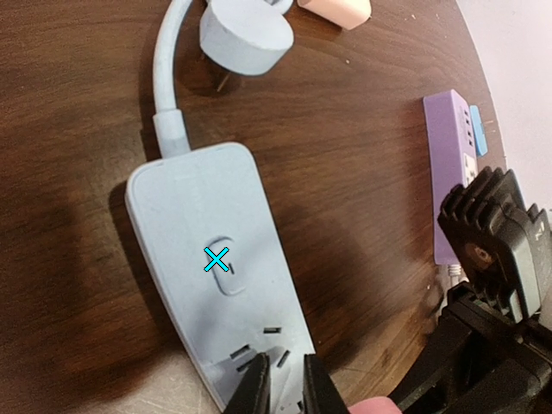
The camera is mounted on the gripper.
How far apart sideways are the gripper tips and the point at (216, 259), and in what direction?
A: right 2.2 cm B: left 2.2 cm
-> B
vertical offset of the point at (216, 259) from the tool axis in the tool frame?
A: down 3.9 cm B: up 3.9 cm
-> B
